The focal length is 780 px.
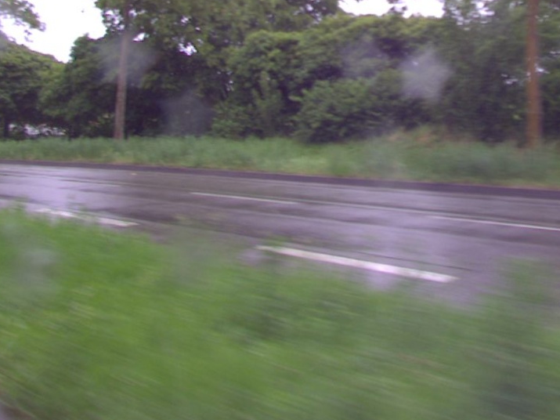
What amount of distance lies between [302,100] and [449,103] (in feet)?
27.5

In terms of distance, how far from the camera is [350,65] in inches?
1236

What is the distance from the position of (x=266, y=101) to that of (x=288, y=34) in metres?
4.27

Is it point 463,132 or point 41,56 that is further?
point 41,56

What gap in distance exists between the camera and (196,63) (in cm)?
3912

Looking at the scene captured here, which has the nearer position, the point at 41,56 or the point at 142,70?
the point at 142,70

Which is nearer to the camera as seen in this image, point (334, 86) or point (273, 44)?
point (334, 86)

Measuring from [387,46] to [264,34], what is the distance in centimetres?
633

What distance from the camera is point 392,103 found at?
28.0 m

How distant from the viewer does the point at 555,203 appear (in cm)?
1272

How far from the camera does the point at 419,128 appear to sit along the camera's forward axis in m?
28.1

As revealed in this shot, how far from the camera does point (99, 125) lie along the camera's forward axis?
4750cm

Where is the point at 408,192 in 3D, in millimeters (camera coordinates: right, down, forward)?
(2521, -321, 15122)

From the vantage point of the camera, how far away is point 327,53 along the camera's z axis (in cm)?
3236

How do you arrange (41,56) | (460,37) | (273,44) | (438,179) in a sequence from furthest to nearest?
(41,56), (273,44), (460,37), (438,179)

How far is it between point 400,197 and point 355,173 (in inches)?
132

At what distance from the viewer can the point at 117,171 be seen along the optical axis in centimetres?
2417

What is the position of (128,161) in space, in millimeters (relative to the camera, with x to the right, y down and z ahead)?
(-4519, -1479, 24761)

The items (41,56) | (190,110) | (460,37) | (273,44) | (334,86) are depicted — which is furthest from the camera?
(41,56)

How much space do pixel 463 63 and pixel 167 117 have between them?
20.6 meters

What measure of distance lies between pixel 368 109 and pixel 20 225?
66.8ft

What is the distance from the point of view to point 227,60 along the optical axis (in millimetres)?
36185

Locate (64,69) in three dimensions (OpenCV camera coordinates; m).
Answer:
(-11.31, -7.37, 43.22)
